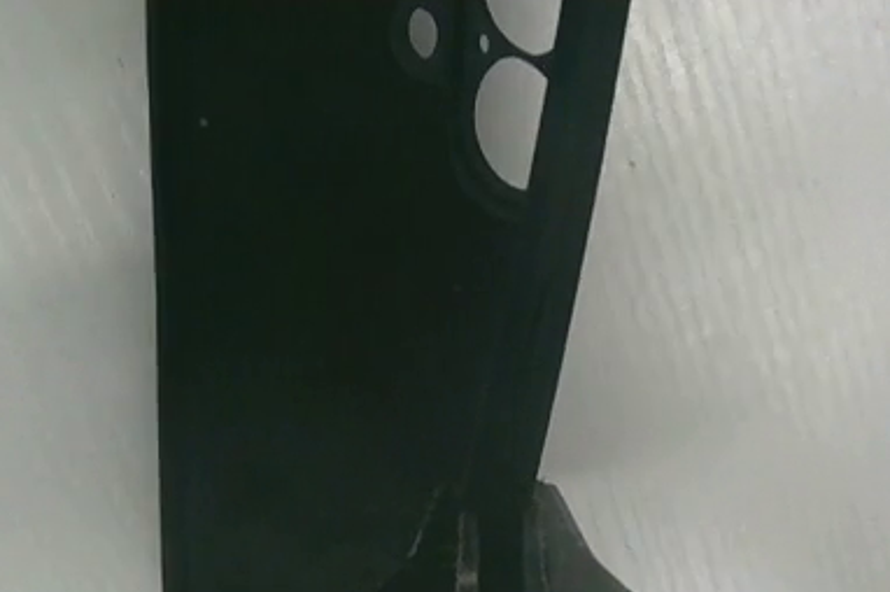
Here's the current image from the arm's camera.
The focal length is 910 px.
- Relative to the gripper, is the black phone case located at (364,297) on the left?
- Yes
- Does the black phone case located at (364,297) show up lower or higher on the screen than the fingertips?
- Higher
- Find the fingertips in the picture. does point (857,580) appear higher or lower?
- Lower
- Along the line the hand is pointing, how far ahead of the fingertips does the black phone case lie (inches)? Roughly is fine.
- ~1 in
